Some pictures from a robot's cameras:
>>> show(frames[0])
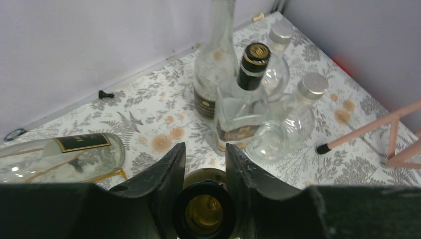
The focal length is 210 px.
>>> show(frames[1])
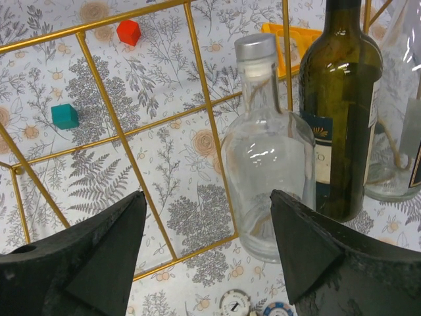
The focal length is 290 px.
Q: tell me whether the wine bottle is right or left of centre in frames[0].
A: Left
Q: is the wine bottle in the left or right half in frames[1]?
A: Right
